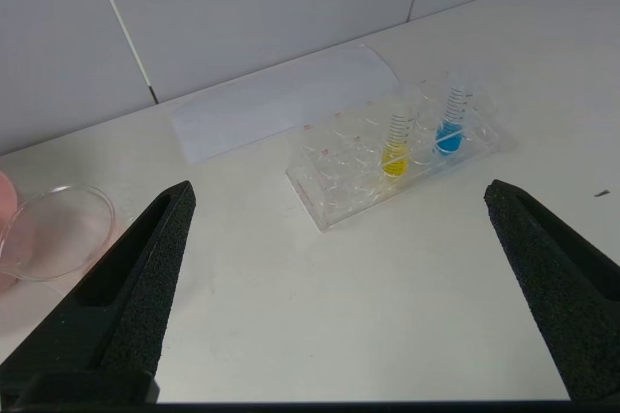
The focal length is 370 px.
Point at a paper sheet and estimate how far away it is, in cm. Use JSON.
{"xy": [239, 112], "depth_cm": 47.2}
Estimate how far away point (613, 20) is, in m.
0.605
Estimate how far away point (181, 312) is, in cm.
35.1
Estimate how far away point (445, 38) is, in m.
0.567
